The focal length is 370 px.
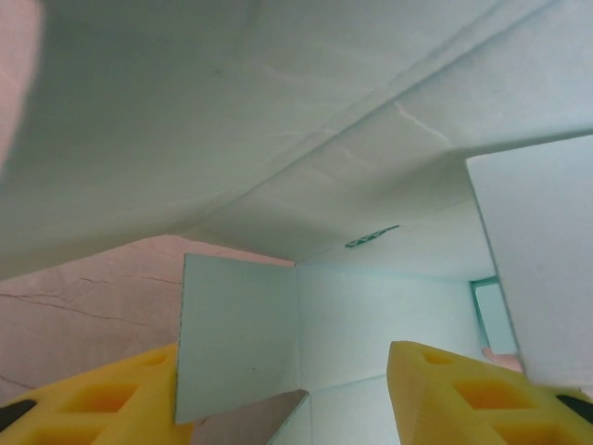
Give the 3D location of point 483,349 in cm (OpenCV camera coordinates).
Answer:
(10.9, 7.1, 20.4)

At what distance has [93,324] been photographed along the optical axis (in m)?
0.112

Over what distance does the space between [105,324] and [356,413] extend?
87 millimetres

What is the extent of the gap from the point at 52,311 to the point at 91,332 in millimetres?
13

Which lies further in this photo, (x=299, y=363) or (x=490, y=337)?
(x=490, y=337)

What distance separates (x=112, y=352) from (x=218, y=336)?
1.87 inches

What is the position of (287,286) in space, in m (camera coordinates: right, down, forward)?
(-0.001, 0.019, 0.108)

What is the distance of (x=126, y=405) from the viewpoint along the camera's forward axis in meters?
0.062

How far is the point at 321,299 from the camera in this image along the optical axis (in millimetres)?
119

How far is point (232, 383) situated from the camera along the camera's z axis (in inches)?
3.47

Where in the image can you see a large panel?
(279,121)

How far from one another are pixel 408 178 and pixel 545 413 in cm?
4.5

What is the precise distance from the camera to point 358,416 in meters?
0.123

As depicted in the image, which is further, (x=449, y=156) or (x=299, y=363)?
(x=299, y=363)

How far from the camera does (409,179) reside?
0.069 m

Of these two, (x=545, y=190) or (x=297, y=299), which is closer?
(x=545, y=190)

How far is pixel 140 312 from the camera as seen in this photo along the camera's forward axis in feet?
0.392

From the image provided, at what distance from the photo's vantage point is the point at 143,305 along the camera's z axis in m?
0.120
